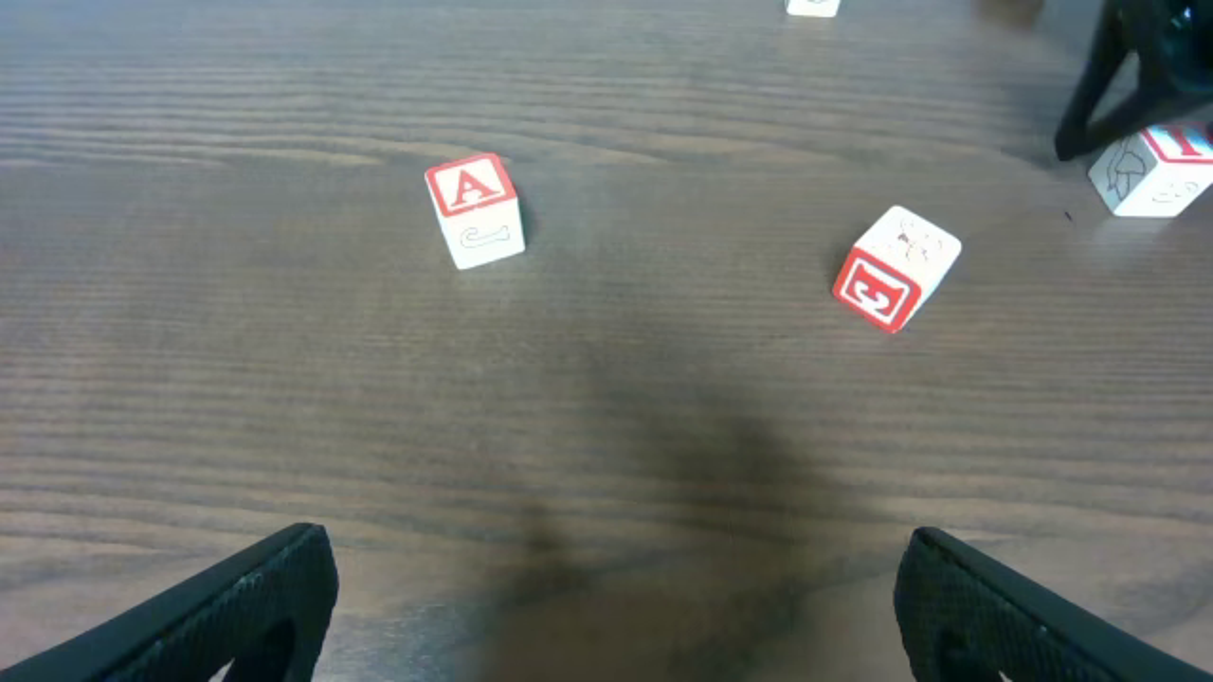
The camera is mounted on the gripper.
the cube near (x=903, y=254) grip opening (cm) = 3.1
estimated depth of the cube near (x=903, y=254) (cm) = 22.1
